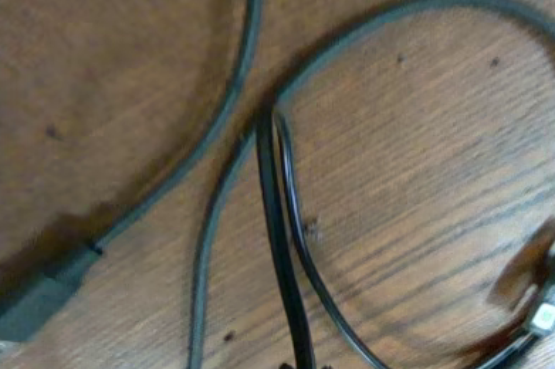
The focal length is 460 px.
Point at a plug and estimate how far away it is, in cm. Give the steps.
Pixel: (19, 312)
Opposite edges: (9, 290), (39, 330)
Apparent size = √((39 − 9)² + (330 − 290)²) = 50 px
Physical size ≈ 1.4 cm
Depth = focal length × physical size / apparent size = 460 × 1.4 / 50 = 12.9 cm
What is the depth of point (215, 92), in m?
0.123
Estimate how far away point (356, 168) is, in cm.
13.5
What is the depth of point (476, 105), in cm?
13.3
